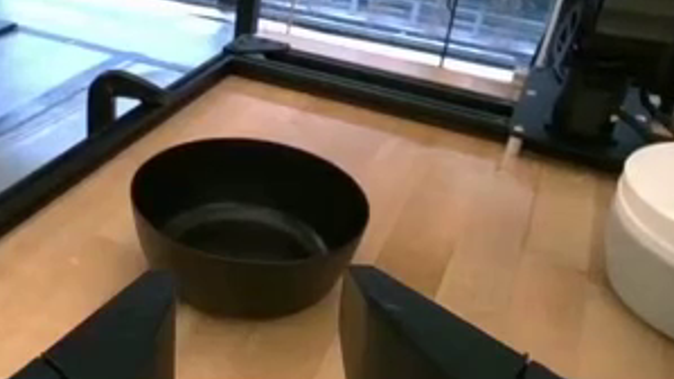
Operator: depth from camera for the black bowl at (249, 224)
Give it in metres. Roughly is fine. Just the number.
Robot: 0.55
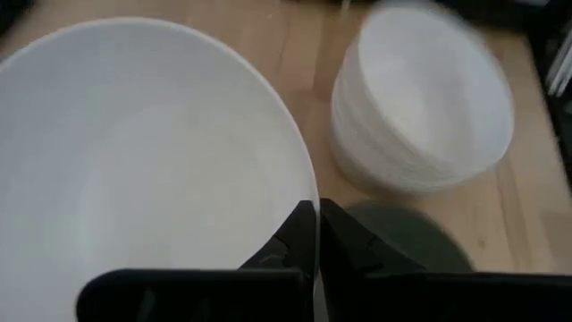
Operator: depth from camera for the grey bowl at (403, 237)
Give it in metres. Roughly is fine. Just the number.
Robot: 0.27
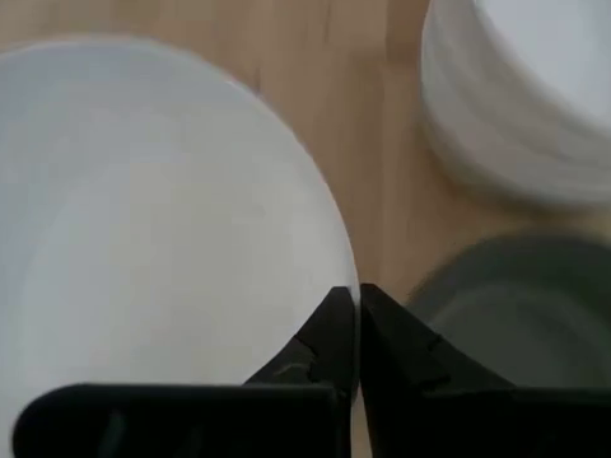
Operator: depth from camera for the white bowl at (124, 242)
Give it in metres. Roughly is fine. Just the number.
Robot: 0.15
